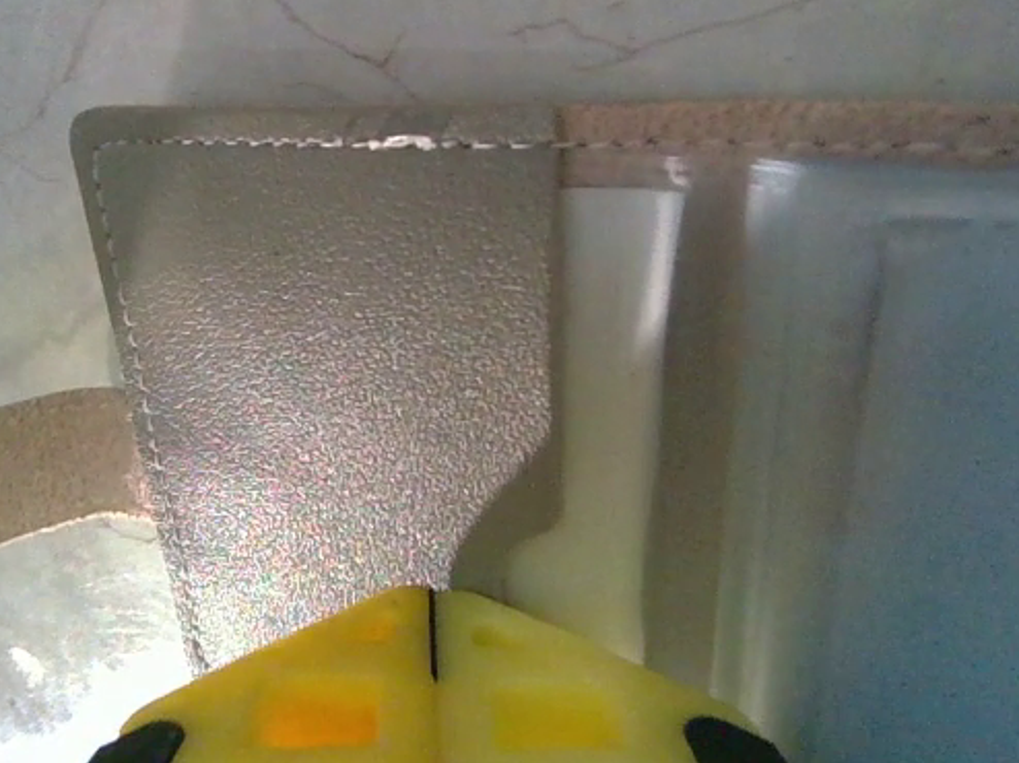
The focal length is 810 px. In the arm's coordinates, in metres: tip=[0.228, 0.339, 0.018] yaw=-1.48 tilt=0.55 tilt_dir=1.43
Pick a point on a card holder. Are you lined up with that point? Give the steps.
Card holder: pixel (347, 347)
Spot straight below the gripper: (460, 601)
Gap right in the image ≈ -0.010 m
Gap up in the image ≈ 0.033 m
Image right, in the arm's axes = (cos(yaw), sin(yaw)) = (cos(-1.48), sin(-1.48)) = (0.091, -0.996)
Image up, in the arm's axes = (-sin(yaw), cos(yaw)) = (0.996, 0.091)
Move = gap right * image right + gap up * image up = -0.010 * (0.091, -0.996) + 0.033 * (0.996, 0.091) = (0.032, 0.013) m
Goal = tip + move = (0.228, 0.339) + (0.032, 0.013) = (0.260, 0.352) m
Length of the move = sqrt(0.032^2 + 0.013^2) = 0.035 m
Lined up (within 0.02 m)? 0.035 >= 0.02, so no
